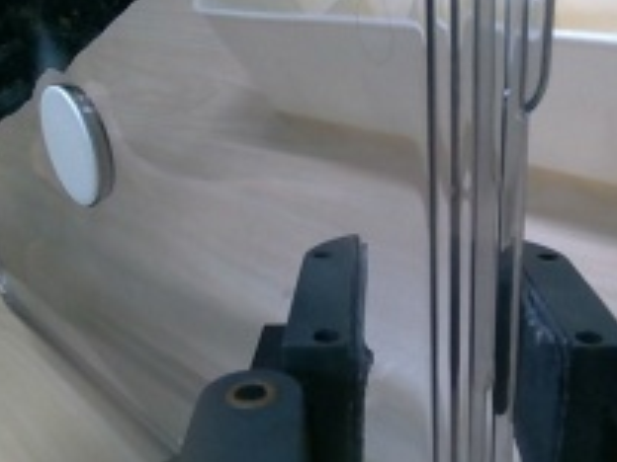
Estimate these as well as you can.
**Question:** How far away does the point at 565,122 sit from the point where this was shot, in inches?
**Answer:** 8.7 in.

**Question:** How far away does the point at 579,93 sit from the point where this was shot, in inches?
**Answer:** 8.0 in.

**Question:** How far away does the point at 90,427 sit from the point where this was shot, in inches?
**Answer:** 11.6 in.

**Question:** How far away does the point at 206,413 sit from the point where this was shot, in inches?
**Answer:** 2.6 in.

**Question:** How far away does the point at 591,170 sit from the point where this was shot, in inches?
**Answer:** 9.3 in.

**Question:** How far away does the point at 579,226 sit from the point where this was shot, in inches?
**Answer:** 9.3 in.

**Question:** depth from camera for the point at 19,389
(Unit: inches)
**Answer:** 13.2 in.

**Question:** What is the Euclidean distance between the point at 579,93 and the point at 90,427, in inches?
**Answer:** 9.6 in.

